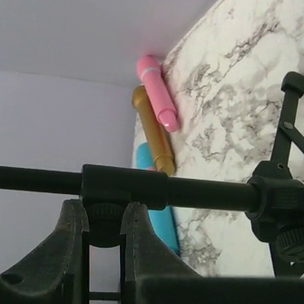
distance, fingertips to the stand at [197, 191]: 0.043 metres
